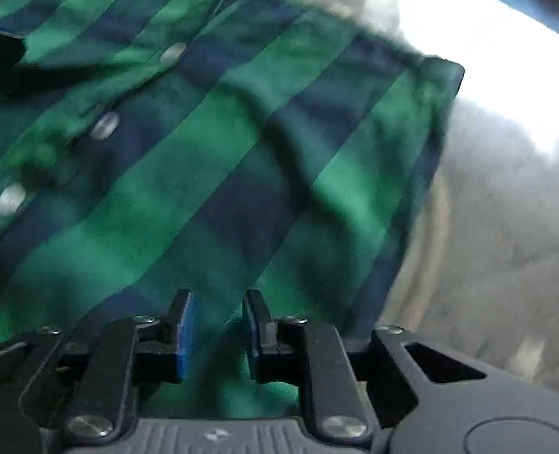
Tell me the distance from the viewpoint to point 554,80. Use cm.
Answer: Approx. 29.2 cm.
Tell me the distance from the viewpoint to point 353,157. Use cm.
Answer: Approx. 21.9 cm.
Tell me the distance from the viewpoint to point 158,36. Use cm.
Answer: Approx. 25.5 cm.
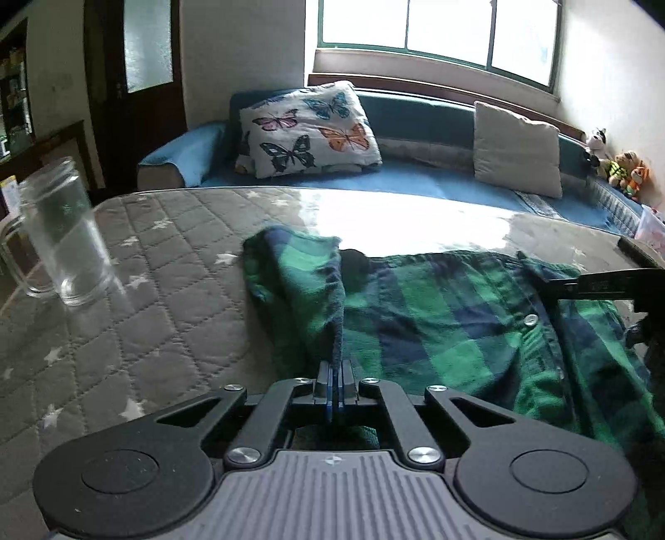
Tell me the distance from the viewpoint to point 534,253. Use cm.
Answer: Approx. 35.0 cm.
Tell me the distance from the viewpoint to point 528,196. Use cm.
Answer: Approx. 143.1 cm.
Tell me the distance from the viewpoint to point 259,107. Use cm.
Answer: Approx. 134.6 cm.
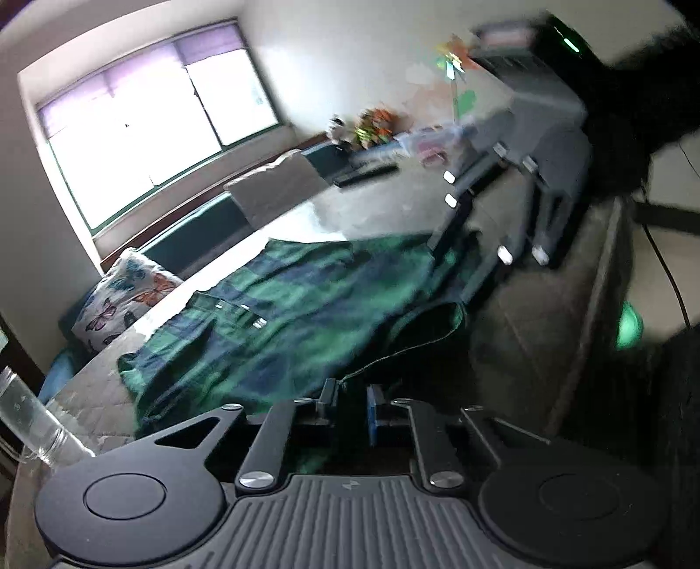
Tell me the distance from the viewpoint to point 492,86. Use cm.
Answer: Approx. 128.8 cm.
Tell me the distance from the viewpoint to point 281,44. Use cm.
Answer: Approx. 210.3 cm.
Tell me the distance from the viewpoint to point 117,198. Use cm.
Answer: Approx. 210.8 cm.
